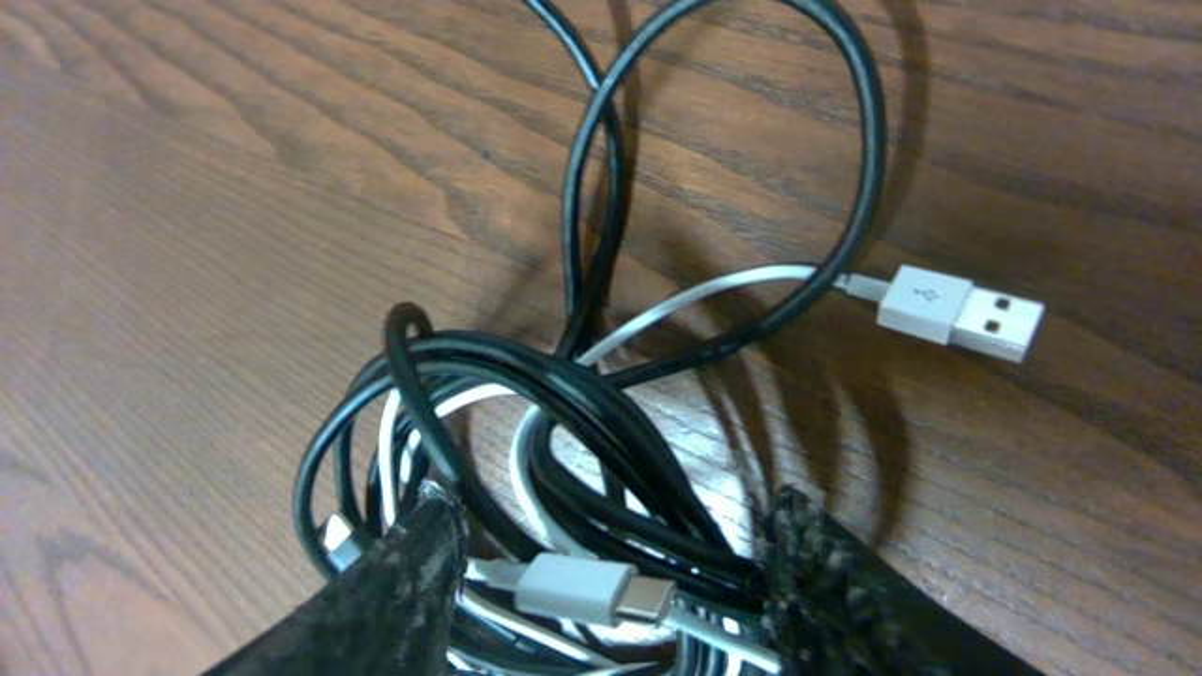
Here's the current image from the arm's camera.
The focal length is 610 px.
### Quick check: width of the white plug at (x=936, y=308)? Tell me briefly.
The white plug at (x=936, y=308) measures 13 mm across.

